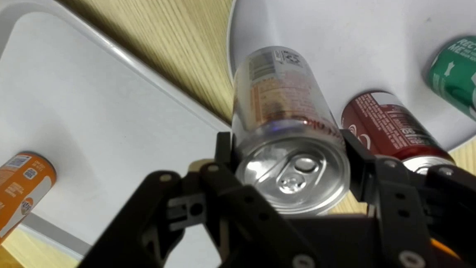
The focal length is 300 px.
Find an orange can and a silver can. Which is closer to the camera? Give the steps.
Orange can: pixel (9, 198), depth ≈ 30.7 cm
Silver can: pixel (285, 89), depth ≈ 15.7 cm
Compare the depths: 15.7 < 30.7
Answer: silver can
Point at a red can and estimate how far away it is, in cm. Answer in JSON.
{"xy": [390, 124], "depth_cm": 23.6}
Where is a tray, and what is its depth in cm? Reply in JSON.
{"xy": [93, 85], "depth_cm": 31.4}
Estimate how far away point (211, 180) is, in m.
0.12
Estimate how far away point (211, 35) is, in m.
0.28
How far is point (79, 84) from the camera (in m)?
0.32
